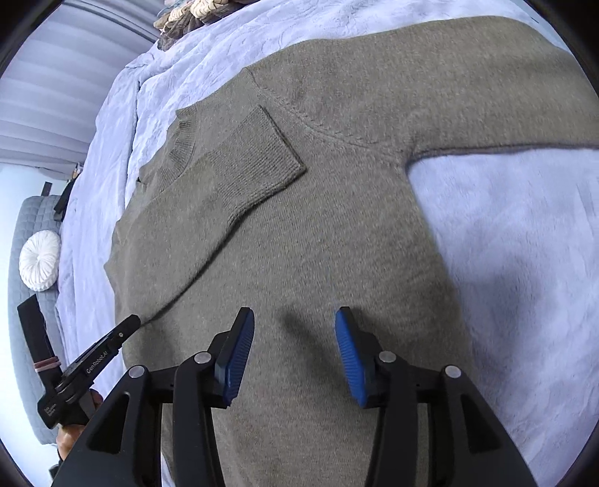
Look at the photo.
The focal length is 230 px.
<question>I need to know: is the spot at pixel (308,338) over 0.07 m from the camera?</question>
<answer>Yes</answer>
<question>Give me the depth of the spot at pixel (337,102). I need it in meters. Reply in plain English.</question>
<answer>0.148 m or so.</answer>
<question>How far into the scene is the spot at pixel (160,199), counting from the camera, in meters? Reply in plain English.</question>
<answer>It's roughly 0.228 m from the lens.</answer>
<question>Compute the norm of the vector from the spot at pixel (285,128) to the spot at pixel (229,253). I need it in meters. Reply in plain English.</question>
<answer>It comes to 0.111 m.</answer>
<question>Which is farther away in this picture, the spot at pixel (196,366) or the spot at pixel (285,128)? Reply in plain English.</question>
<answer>the spot at pixel (285,128)</answer>
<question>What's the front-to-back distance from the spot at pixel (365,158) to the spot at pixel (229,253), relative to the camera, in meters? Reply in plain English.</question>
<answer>Close to 0.043 m.</answer>
